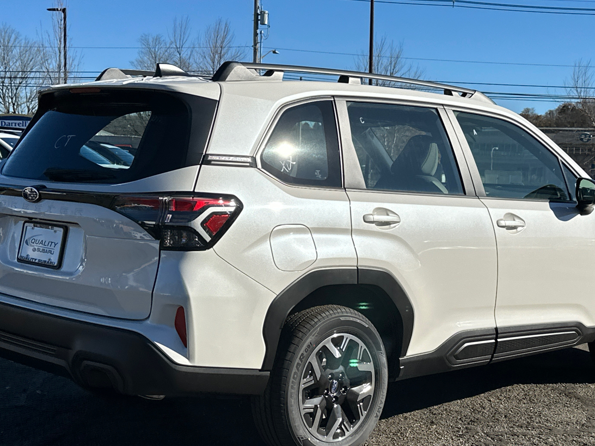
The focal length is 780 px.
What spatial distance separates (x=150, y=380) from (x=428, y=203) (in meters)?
1.72

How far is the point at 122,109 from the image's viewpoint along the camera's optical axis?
3.71 meters

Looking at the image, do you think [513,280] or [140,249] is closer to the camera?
[140,249]

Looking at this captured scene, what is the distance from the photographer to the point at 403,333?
394 centimetres

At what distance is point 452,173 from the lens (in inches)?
171

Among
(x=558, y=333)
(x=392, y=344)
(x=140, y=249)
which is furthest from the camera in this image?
(x=558, y=333)

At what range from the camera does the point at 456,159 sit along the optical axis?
14.5 feet

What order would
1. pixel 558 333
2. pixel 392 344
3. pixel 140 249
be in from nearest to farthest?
pixel 140 249
pixel 392 344
pixel 558 333

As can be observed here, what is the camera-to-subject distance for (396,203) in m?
3.93

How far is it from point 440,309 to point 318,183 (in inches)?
39.1

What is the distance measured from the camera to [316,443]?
11.9 feet

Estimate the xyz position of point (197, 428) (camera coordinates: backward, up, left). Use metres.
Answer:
(-4.23, -1.12, 0.54)

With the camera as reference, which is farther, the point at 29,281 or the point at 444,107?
the point at 444,107

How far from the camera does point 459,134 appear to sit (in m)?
4.48

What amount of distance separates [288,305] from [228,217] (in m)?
0.49

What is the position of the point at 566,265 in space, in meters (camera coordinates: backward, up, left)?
(-4.72, -0.26, -1.64)

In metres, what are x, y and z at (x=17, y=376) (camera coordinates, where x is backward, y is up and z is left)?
(-5.11, -1.01, 1.84)

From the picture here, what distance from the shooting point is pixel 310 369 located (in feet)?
11.9

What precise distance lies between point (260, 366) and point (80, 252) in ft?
3.13

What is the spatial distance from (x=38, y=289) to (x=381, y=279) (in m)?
1.63

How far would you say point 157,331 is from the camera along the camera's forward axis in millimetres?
3257

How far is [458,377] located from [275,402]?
7.80 feet

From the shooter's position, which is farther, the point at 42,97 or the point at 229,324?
the point at 42,97
